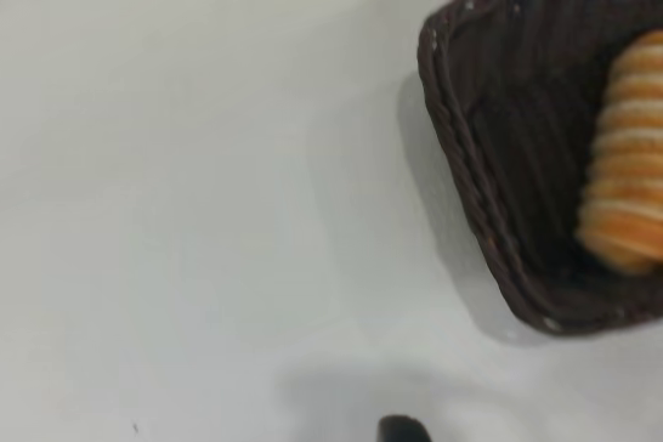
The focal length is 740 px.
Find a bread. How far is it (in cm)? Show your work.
Position in the image: (627, 183)
Endpoints: (619, 55), (619, 271)
Apparent size = 271 - 55 = 216 px
Physical size ~ 13.0 cm
Depth = focal length * physical size / apparent size = 740 * 13.0 / 216 = 44.5 cm
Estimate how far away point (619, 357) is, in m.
0.47
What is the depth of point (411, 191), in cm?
49.6
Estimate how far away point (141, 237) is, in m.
0.52
